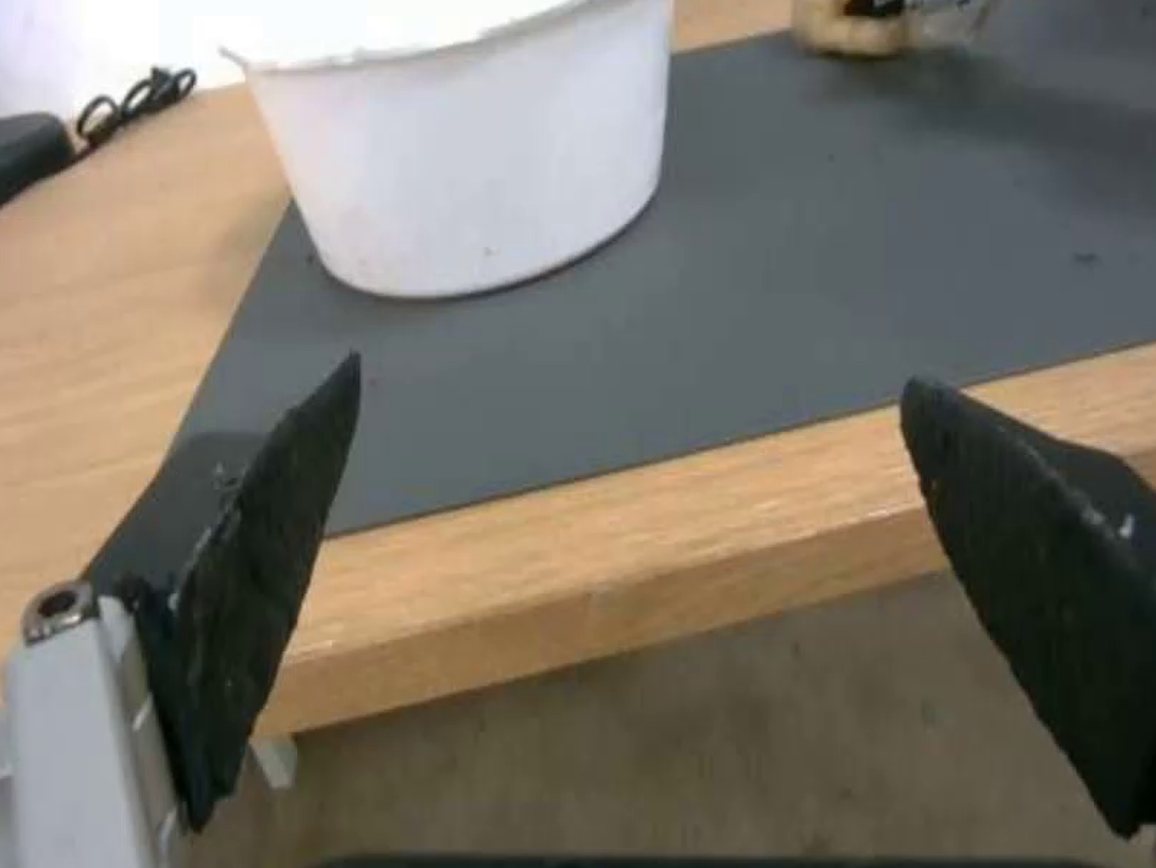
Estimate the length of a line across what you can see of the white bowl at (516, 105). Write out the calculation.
Actual size ≈ 17.6 cm
Endpoints: (281, 159), (668, 71)
Size in pixels = √((668 - 281)² + (159 - 71)²) = 397 px
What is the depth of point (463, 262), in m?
0.30
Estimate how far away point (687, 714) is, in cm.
109.5
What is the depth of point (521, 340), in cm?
28.8
